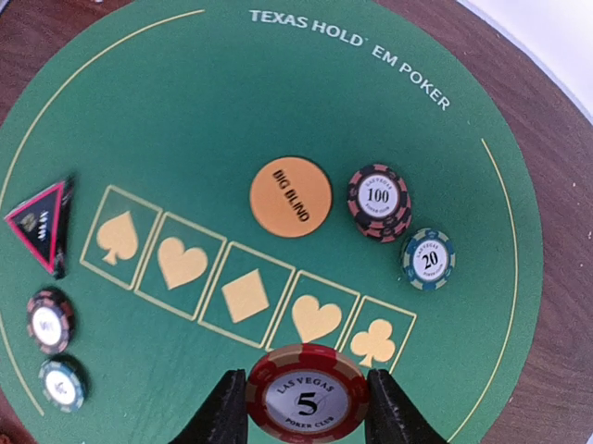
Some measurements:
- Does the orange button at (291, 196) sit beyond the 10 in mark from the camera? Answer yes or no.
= No
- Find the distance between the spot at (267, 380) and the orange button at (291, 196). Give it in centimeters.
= 12.1
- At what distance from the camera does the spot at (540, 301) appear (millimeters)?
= 219
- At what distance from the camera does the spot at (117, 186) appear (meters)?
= 0.179
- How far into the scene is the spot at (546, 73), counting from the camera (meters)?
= 0.240
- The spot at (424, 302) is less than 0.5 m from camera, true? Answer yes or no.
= Yes
